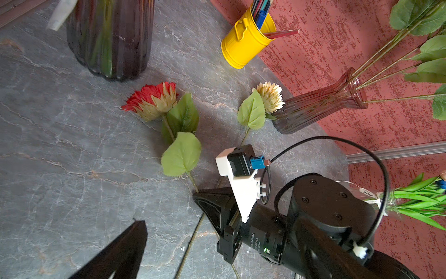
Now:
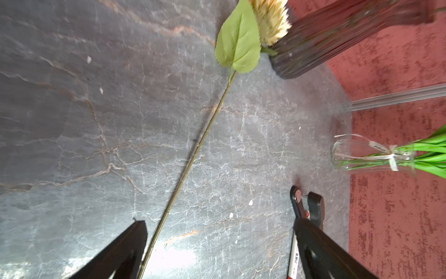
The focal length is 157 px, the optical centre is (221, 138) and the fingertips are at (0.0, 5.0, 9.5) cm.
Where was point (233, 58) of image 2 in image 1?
[248, 120]
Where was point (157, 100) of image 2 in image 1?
[205, 142]
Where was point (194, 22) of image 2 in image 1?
[226, 100]
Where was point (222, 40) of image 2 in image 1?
[242, 110]
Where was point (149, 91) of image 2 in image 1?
[202, 137]
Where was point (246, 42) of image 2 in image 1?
[256, 112]
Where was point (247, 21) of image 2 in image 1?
[257, 101]
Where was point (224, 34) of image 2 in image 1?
[243, 107]
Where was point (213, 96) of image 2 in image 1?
[235, 142]
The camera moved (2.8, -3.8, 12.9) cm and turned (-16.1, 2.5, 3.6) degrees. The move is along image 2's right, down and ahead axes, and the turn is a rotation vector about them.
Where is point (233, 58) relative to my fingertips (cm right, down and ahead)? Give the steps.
Match in image 1: (248, 120)
Lens distortion: small, but non-square pixels can throw off triangulation
Estimated depth: about 24.7 cm
Right of the camera: about 1.9 cm
Down from the camera: about -11.9 cm
From the fingertips = (right, down, depth) - fingertips = (1.9, -11.9, 24.7) - (0.0, 5.0, 9.5) = (1.9, -16.9, 15.2) cm
Between the fingers? no
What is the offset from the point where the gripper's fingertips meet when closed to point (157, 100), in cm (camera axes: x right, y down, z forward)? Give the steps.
Match in image 1: (205, 142)
Lens distortion: small
With the camera's turn undone = (205, 142) rotated by (16.1, -2.5, -3.6) degrees = (196, 98)
Disparity in x = 196 - 157 = 39 px
Pixels from centre = 196 - 221 = -25 px
Depth = (focal length * move right - pixels from centre * move ahead) / disparity = (157 * 2.8 - (-25) * 12.9) / 39 = (439.6 - (-322.5)) / 39 = 762.1 / 39 = 19.5 cm
Right of the camera: about -7.9 cm
Down from the camera: about -4.4 cm
From the fingertips = (right, down, depth) - fingertips = (-7.9, -4.4, 19.5) - (0.0, 5.0, 9.5) = (-7.9, -9.4, 10.0) cm
Between the fingers? no
